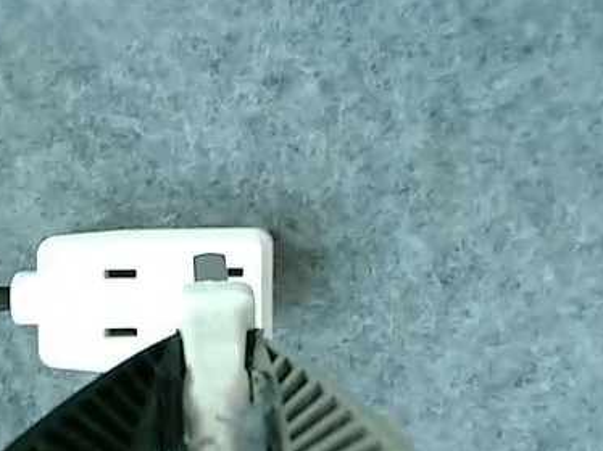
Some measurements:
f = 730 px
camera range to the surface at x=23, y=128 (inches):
6.7
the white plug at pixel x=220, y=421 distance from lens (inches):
4.9
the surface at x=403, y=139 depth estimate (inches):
6.7
